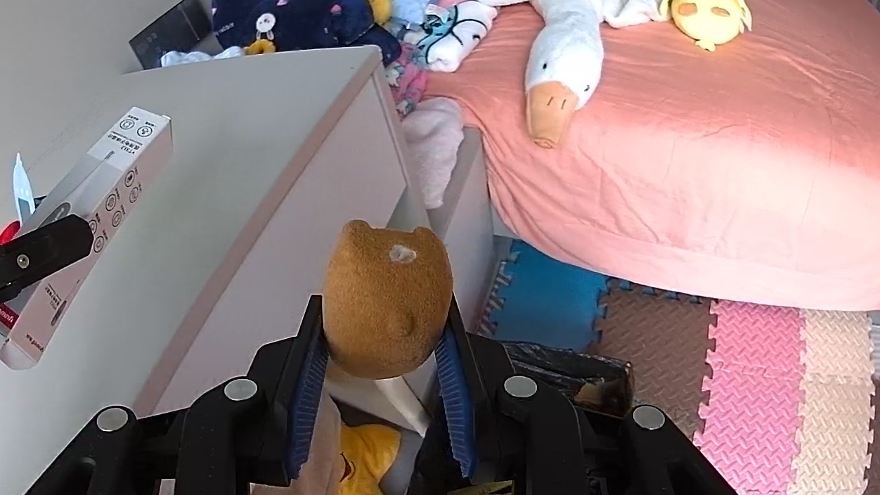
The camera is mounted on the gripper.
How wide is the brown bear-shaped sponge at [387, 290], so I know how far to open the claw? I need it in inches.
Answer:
1.2 in
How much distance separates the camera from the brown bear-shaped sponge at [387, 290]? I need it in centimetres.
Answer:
10.0 cm
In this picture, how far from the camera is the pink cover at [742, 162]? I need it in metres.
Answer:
0.545 m
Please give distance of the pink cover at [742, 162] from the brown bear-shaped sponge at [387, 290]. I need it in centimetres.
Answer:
76.4 cm
